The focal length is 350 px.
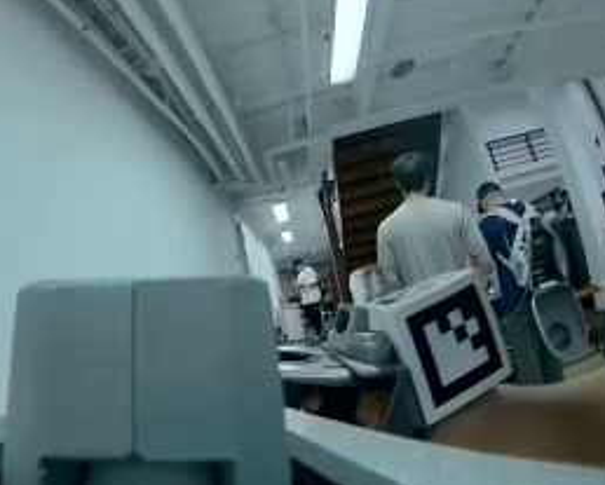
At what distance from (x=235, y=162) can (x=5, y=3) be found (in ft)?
8.018

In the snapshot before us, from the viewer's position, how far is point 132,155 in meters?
1.716

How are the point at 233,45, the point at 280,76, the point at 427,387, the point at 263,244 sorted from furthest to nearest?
1. the point at 263,244
2. the point at 280,76
3. the point at 233,45
4. the point at 427,387

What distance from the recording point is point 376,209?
4557 millimetres

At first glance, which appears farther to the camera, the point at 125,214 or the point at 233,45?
the point at 233,45

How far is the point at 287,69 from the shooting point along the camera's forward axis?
8.571 feet

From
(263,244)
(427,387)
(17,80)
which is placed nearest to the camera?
(427,387)

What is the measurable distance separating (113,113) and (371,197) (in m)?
3.371

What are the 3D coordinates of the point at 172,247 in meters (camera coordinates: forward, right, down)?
(2.040, -0.768, 0.031)

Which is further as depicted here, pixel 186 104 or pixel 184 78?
pixel 186 104

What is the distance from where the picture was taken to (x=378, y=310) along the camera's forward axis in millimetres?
230

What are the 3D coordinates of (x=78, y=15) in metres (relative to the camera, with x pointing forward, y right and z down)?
(1.127, -0.863, -0.994)

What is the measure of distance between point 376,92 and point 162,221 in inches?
92.09

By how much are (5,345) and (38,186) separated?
0.534 m

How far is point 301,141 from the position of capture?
3.397 metres

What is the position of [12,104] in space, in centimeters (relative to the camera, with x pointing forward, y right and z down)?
(81.5, -87.5, -45.7)

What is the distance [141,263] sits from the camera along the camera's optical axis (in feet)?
5.172

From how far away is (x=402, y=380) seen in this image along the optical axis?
190 millimetres

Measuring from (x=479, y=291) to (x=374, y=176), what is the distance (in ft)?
13.705

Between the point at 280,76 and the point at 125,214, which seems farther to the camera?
the point at 280,76

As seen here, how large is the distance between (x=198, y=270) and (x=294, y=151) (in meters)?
1.742

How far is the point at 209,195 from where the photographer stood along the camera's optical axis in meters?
3.278

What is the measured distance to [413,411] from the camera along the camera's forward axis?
7.35 inches
